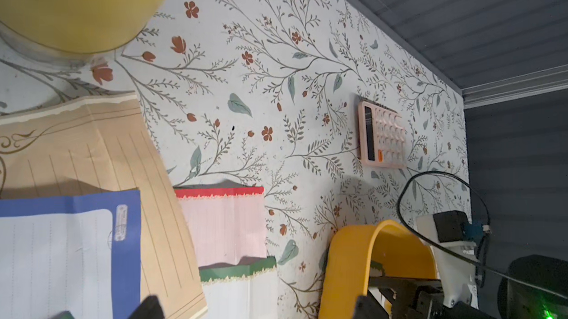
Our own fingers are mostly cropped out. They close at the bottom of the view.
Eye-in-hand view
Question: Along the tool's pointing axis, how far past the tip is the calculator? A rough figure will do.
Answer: 35 centimeters

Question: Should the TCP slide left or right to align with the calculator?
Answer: Right

